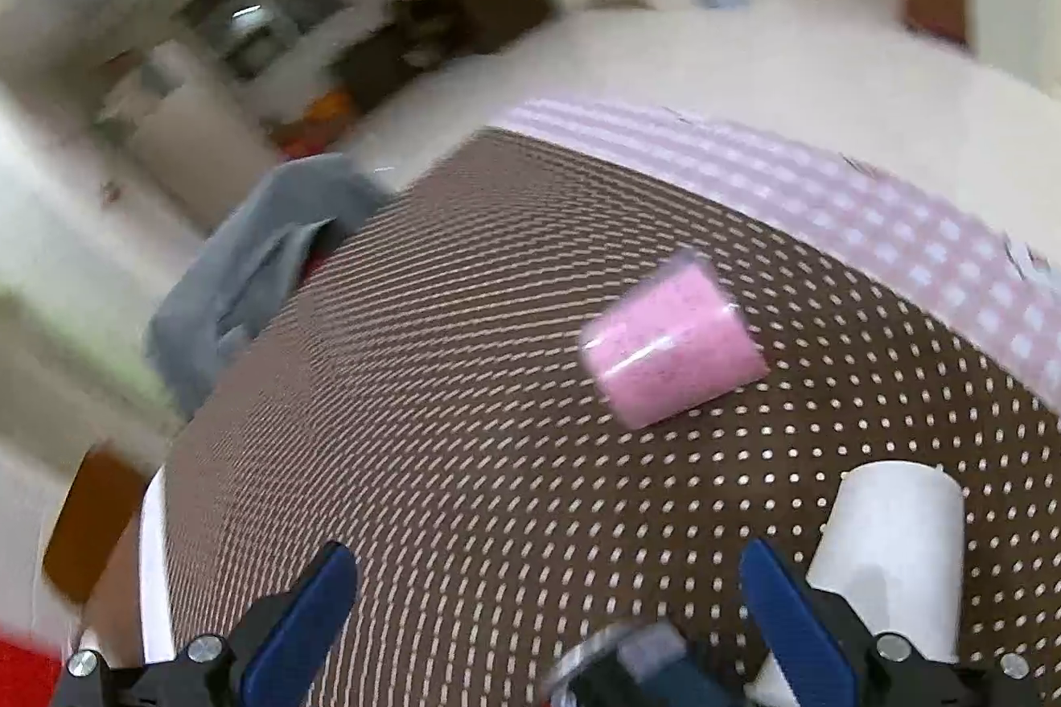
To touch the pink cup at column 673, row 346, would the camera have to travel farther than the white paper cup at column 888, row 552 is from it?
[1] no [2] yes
[2]
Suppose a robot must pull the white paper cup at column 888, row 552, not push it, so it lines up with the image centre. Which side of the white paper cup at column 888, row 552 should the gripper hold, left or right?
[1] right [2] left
[2]
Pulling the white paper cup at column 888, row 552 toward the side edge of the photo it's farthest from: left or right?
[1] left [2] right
[1]
